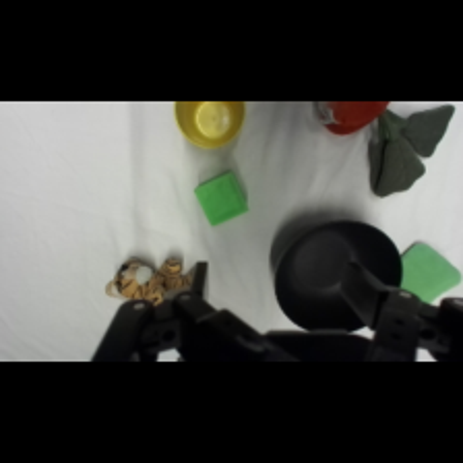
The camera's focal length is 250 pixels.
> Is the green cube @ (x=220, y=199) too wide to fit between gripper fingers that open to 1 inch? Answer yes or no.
Yes
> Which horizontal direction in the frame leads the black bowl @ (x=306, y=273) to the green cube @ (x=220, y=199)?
Left
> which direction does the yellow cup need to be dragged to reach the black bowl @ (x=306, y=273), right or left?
Right
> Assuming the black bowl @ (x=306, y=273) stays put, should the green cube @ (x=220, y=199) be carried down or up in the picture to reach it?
Down
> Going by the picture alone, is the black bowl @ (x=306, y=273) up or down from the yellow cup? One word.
Down
